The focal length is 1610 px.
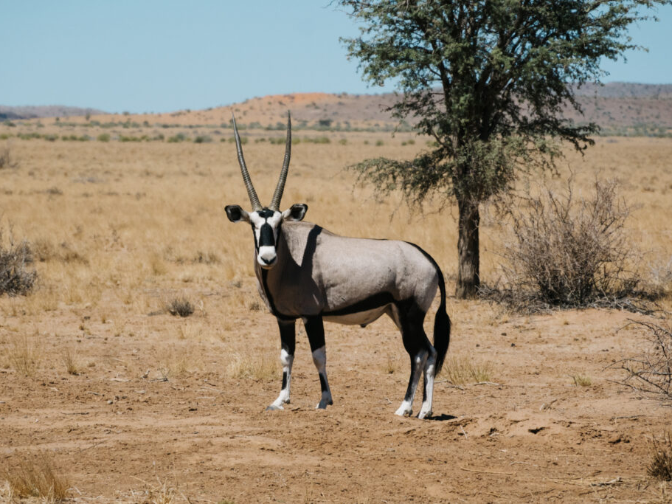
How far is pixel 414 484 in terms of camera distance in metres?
11.4

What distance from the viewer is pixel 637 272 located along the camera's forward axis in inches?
1126

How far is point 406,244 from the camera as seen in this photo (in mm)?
15829

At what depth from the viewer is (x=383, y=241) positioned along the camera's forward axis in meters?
15.7

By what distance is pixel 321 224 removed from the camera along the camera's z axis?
48437 millimetres

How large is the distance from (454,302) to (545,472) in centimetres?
1715

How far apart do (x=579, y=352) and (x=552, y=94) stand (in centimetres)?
967

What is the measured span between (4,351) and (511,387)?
21.8ft

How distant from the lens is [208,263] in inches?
1482

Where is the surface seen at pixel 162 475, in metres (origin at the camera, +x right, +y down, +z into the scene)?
(-1.26, 1.63, 11.74)

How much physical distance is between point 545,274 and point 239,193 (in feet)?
131

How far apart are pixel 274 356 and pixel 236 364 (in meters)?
2.04

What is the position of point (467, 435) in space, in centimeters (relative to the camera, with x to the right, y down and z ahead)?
(112, 156, 1370)

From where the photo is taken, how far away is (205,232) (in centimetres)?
4590

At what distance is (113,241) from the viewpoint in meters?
42.3

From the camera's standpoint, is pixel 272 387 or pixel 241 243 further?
pixel 241 243

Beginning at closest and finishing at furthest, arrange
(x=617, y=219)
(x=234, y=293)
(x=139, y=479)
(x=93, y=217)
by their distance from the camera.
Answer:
(x=139, y=479) < (x=617, y=219) < (x=234, y=293) < (x=93, y=217)

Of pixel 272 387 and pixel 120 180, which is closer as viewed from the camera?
pixel 272 387

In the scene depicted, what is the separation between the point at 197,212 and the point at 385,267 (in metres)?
40.0

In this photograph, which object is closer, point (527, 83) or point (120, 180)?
point (527, 83)

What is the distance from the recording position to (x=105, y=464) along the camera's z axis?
40.2 ft

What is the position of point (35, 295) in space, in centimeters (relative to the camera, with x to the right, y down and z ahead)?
(-533, 77, 2851)

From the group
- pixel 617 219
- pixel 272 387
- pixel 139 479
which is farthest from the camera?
pixel 617 219
